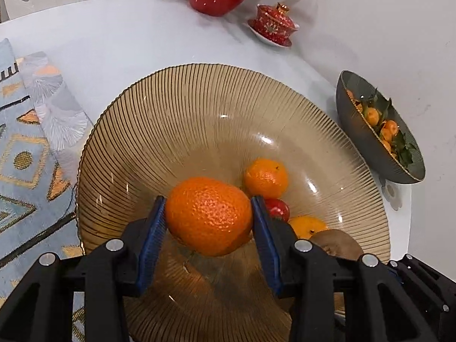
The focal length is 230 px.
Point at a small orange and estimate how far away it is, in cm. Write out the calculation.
Pixel: (208, 213)
Edge pixels: (165, 216), (252, 216)
Size in the image = 252 - 165 = 87 px
Actual size ≈ 4.0 cm
Depth = focal length × actual size / size in the image = 230 × 4.0 / 87 = 10.6 cm
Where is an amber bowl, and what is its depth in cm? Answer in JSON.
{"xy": [210, 318], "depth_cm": 13.2}
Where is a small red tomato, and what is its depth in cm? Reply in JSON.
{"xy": [277, 208], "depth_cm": 19.7}
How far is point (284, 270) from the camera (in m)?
0.066
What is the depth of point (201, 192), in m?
0.102
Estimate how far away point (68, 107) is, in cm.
19.5
